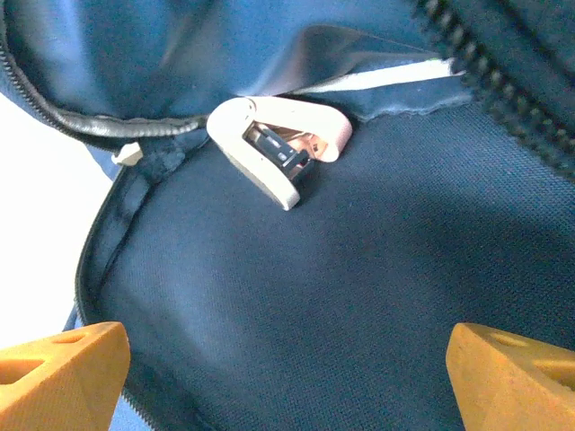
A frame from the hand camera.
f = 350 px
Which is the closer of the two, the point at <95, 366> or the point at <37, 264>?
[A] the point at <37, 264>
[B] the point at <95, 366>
B
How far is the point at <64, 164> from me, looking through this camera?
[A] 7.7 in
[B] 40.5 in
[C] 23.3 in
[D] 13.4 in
D
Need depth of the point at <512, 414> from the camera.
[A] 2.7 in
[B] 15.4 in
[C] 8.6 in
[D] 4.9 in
A
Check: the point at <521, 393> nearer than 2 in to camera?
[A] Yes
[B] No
B
